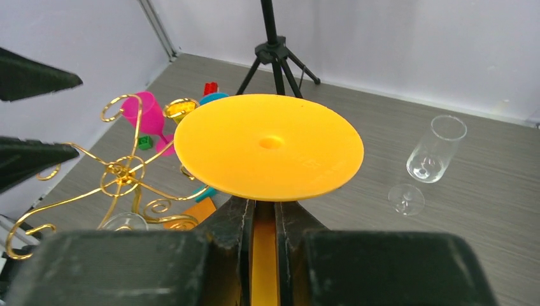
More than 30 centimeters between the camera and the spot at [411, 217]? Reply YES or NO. YES
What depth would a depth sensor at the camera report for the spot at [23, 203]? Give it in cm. Around 75.6 centimeters.
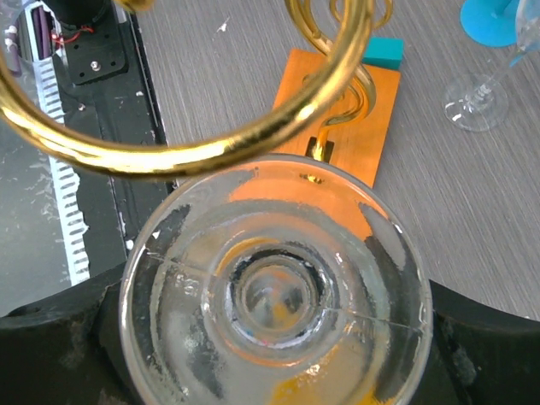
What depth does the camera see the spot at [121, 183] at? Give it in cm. Roughly 41.4 centimeters from the viewpoint.
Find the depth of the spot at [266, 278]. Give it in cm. The camera is 7.7 centimeters from the spot at [266, 278].
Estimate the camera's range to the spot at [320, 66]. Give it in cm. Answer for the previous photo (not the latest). Looks like 81.1 centimeters.
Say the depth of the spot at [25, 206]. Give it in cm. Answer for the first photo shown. Looks like 76.1 centimeters.
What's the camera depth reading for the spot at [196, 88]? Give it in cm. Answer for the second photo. It's 43.0 centimeters away.
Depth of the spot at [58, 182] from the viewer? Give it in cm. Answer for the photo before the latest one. It's about 77.4 centimeters away.
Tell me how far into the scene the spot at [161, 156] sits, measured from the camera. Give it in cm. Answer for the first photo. I'd say 75.7 centimeters.
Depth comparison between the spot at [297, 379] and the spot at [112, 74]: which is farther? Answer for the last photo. Farther: the spot at [112, 74]
